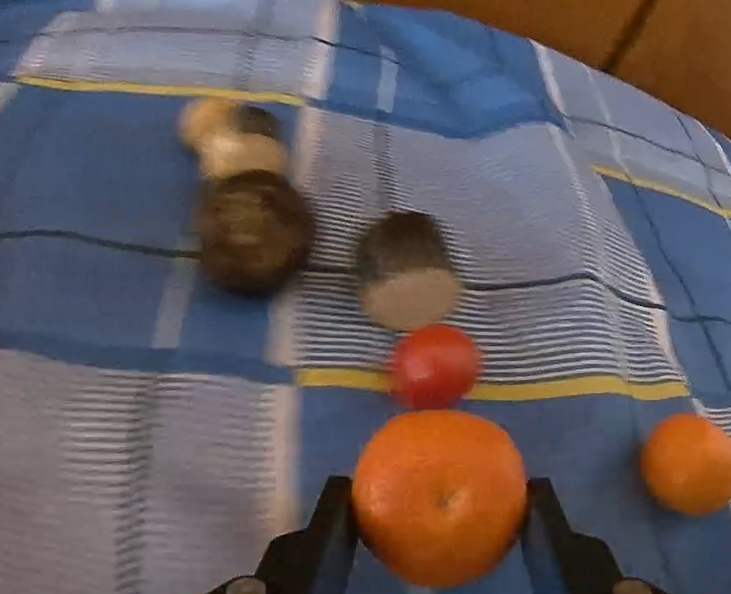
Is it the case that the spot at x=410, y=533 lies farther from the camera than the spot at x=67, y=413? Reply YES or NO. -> NO
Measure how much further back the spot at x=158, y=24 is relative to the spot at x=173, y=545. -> 15.1 cm
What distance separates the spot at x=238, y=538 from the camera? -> 12.8 cm
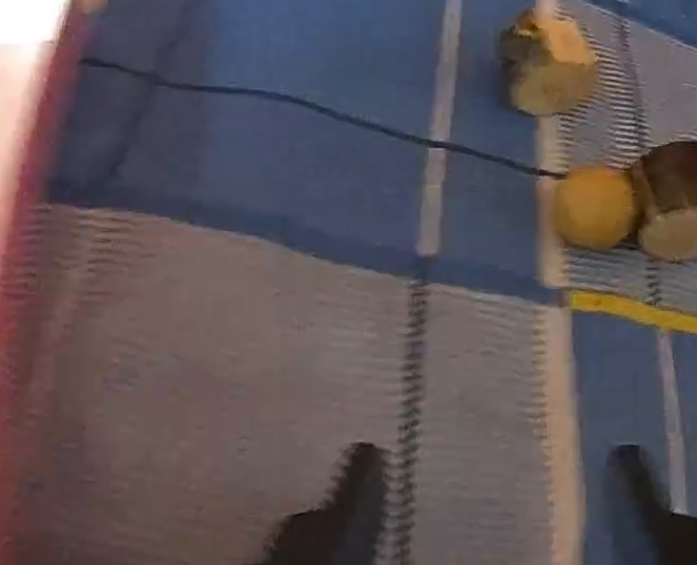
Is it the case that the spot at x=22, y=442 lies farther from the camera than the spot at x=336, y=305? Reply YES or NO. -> NO
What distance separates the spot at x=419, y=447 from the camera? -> 15.7 cm
